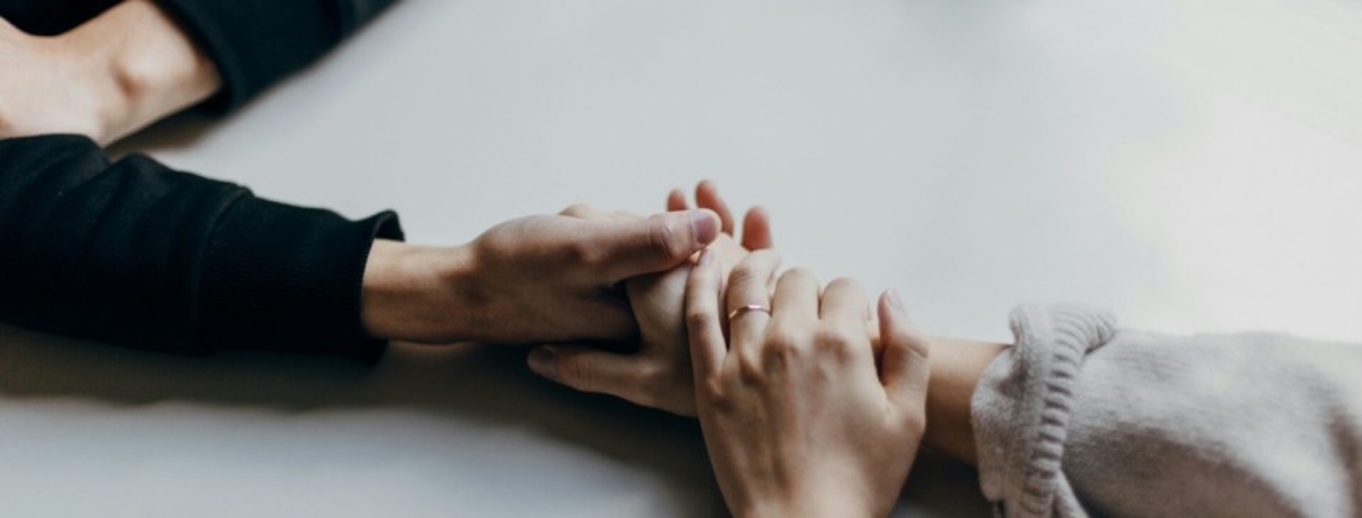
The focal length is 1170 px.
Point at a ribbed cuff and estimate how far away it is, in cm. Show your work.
Position in the image: (289, 279)
Edge pixels: (200, 288), (402, 238)
Size in pixels = √((402 - 200)² + (288 - 238)²) = 208 px
Actual size ≈ 10.5 cm
Depth = focal length × actual size / size in pixels = 1170 × 10.5 / 208 = 59.1 cm
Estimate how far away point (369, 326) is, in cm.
60.5
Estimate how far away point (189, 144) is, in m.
0.715
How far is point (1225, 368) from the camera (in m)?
0.501
